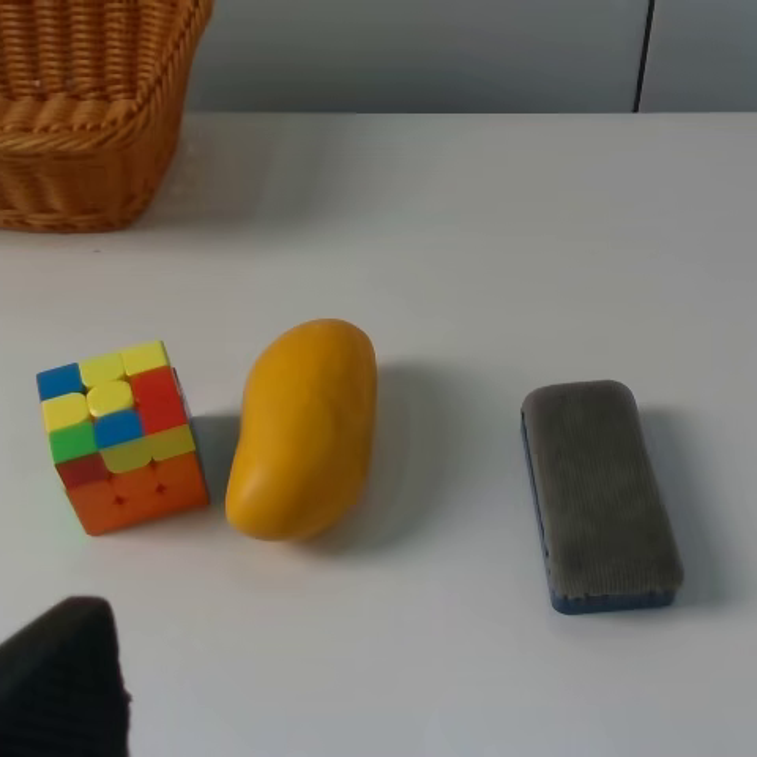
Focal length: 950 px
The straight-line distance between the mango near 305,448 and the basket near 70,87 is 389 millimetres.
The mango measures 58 millimetres across.
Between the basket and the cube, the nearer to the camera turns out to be the cube.
